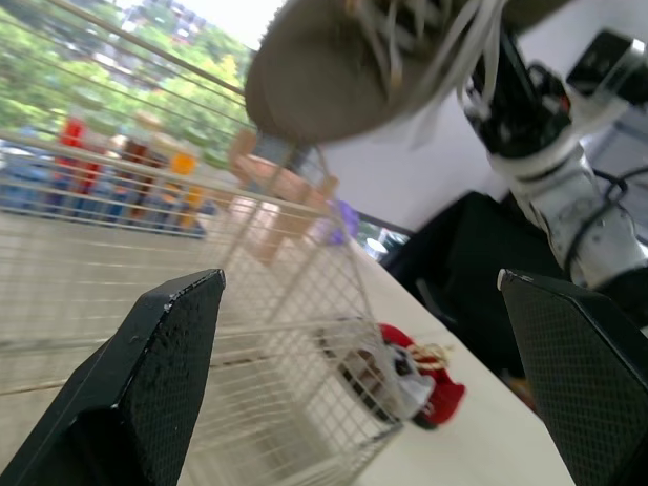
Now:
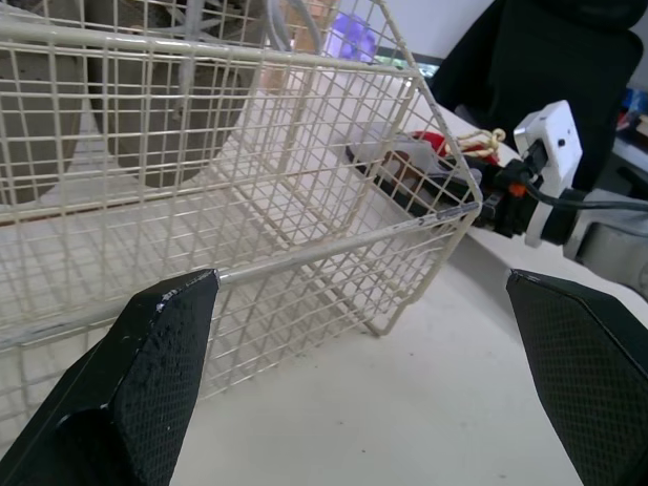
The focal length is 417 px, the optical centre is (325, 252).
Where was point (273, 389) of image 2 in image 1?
out of view
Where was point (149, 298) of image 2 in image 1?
on the gripper
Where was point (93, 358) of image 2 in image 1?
on the gripper
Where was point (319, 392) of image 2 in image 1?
out of view
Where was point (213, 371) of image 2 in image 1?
out of view
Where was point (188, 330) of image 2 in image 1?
on the gripper
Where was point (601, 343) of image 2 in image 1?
on the gripper
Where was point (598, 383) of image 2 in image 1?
on the gripper
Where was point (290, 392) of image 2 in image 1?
out of view
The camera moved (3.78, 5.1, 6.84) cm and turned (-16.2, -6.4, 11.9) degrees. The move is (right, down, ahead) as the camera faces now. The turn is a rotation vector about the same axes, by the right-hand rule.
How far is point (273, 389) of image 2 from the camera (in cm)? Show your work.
Match in image 1: out of view, so can't triangulate
Estimated depth ≈ 19.3 cm
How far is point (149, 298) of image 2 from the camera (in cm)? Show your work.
Match in image 1: it moves with the camera, so can't triangulate
Estimated depth ≈ 7.5 cm
